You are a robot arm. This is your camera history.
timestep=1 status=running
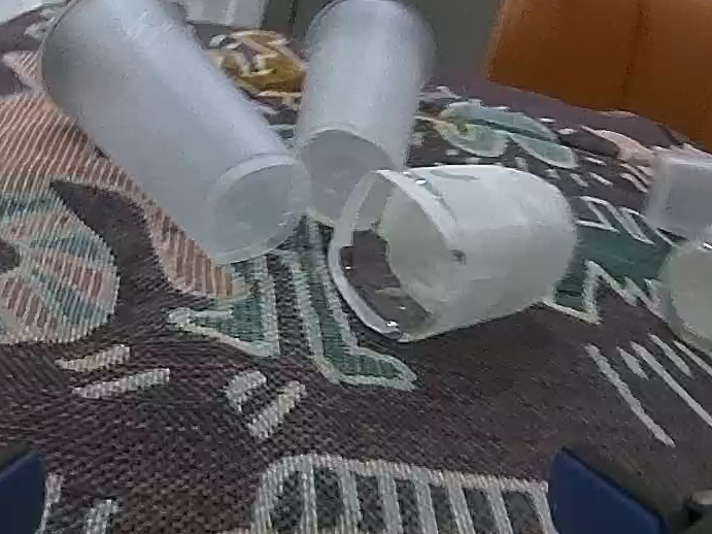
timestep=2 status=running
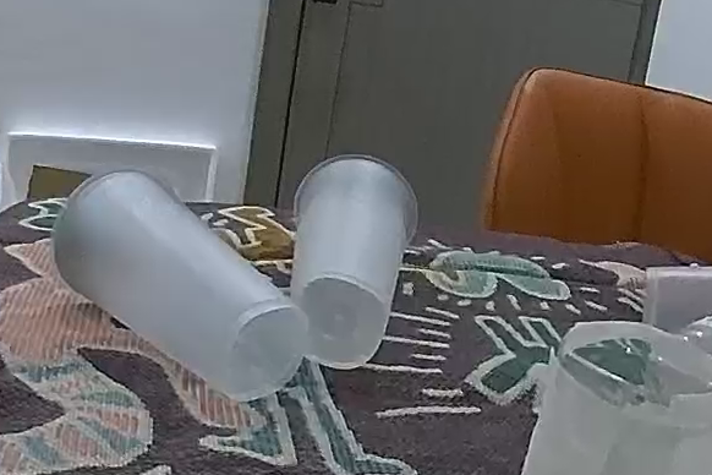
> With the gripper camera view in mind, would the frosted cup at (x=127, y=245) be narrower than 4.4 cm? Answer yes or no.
No.
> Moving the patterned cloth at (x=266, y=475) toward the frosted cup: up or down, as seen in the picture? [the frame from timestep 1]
Up.
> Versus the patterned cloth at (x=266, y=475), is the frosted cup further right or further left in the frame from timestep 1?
Left.
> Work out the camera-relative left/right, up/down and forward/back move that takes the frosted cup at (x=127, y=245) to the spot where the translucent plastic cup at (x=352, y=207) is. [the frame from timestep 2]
Right 12 cm, up 4 cm, forward 10 cm.
